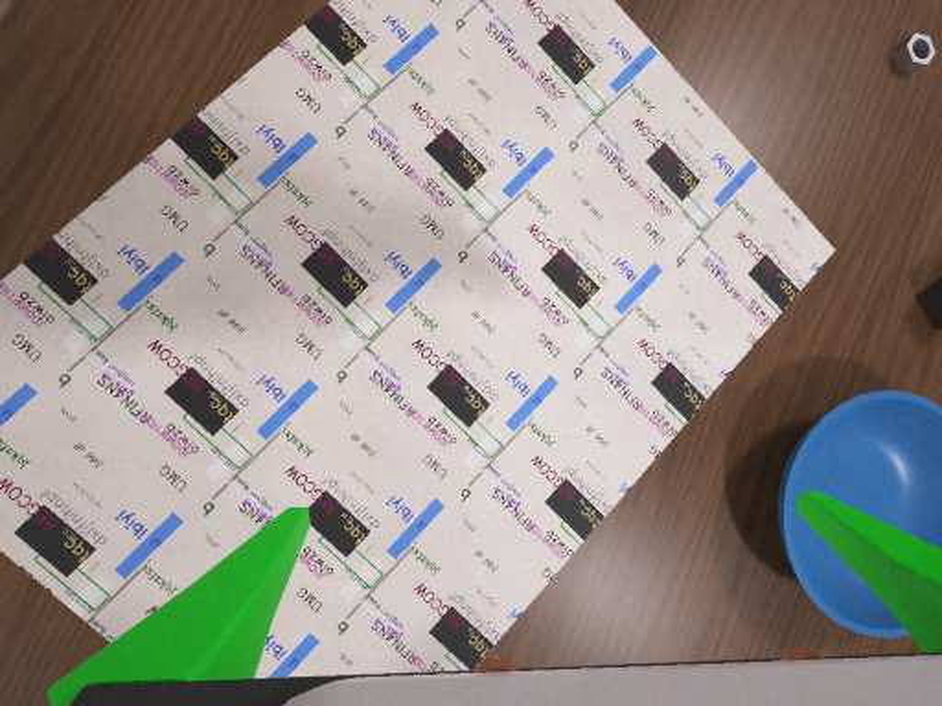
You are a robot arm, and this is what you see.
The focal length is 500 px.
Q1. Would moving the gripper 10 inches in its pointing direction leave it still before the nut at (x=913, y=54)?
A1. Nope.

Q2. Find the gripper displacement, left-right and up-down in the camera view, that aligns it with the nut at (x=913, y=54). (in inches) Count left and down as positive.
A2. (-7.0, -4.8)

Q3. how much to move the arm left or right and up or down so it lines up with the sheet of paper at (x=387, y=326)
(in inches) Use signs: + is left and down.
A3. (1.8, -0.7)

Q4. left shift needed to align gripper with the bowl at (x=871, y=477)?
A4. Nope.

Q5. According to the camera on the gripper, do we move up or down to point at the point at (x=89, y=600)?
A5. down

